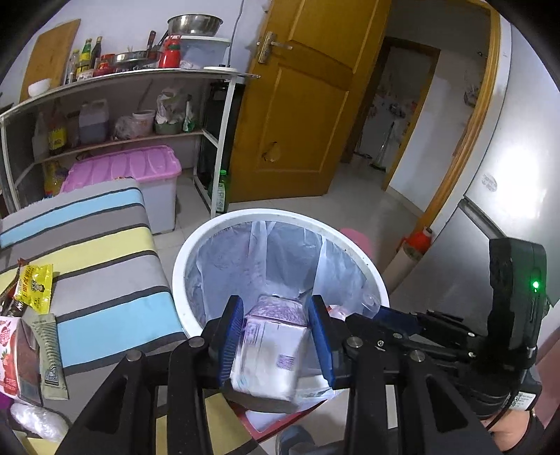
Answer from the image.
### Camera distance of the purple-and-white carton at pixel (269,353)?
~10.6 cm

### Along the viewing direction, how far away is the striped tabletop at pixel (115,266)?
~17.6 cm

### does the camera sit more than 70 cm from the bin at pixel (280,215)
No

### What's the range from the camera to the spot at pixel (377,76)?
~193.1 cm

### How do the spot at pixel (334,99) and the spot at pixel (403,276) compare, which is closer to the camera?
The spot at pixel (403,276)

### What's the depth of the spot at pixel (120,112) in this frame?
~73.5 cm

### Need depth of the spot at pixel (266,346) from the camera.
~10.6 cm

